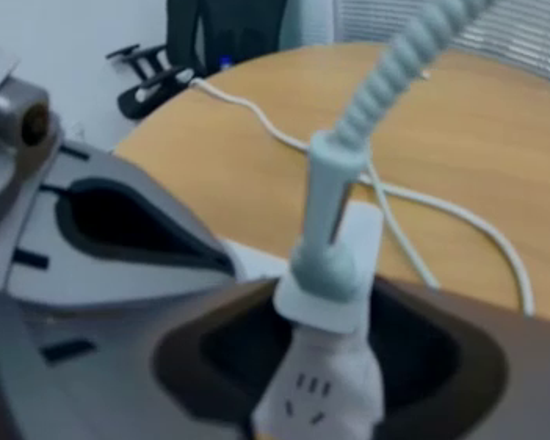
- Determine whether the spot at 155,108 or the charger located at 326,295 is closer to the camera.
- The charger located at 326,295 is closer to the camera.
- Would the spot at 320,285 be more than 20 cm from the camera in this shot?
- Nope.
